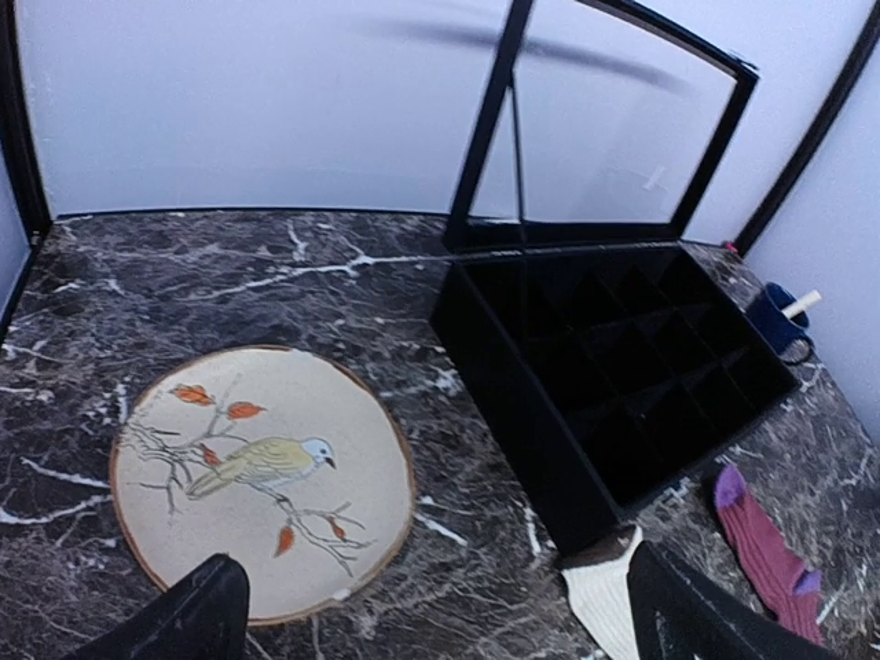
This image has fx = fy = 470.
### Looking at this frame, how far are the fingertips from the bird-painted plate at (261, 457)?
Around 24.0 cm.

